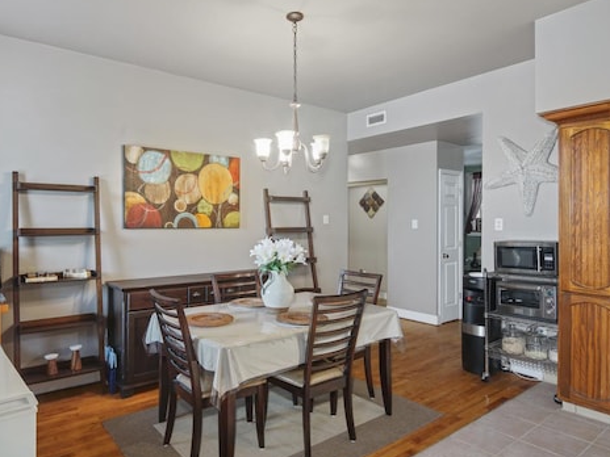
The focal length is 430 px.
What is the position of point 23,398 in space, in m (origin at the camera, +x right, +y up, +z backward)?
(-0.88, -0.53, -1.30)

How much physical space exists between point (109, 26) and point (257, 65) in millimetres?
1240

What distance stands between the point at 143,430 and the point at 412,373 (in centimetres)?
230

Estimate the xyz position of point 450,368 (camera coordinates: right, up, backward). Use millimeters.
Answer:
(1341, -1299, -3972)

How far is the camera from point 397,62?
12.6 feet

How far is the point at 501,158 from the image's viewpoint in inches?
157

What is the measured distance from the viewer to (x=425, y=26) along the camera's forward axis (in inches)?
124

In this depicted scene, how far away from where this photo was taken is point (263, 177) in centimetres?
471

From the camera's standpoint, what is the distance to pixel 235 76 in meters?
4.15

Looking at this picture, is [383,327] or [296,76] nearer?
[383,327]

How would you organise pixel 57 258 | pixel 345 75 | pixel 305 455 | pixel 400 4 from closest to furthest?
1. pixel 305 455
2. pixel 400 4
3. pixel 57 258
4. pixel 345 75

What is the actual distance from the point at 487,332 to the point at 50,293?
3.67 m

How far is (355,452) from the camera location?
2498mm

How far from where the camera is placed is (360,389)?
3.47 metres

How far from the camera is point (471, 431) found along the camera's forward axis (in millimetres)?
2775

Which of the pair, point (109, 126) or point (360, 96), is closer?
point (109, 126)

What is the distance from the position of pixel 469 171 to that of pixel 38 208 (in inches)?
274

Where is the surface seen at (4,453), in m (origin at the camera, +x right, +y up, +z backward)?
(-0.90, -0.68, -1.24)

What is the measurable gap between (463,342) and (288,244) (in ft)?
7.00

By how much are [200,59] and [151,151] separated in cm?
92

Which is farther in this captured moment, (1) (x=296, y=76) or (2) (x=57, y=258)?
(1) (x=296, y=76)

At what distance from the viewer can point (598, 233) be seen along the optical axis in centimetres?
289

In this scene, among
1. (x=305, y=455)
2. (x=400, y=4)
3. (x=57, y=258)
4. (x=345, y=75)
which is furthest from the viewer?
(x=345, y=75)
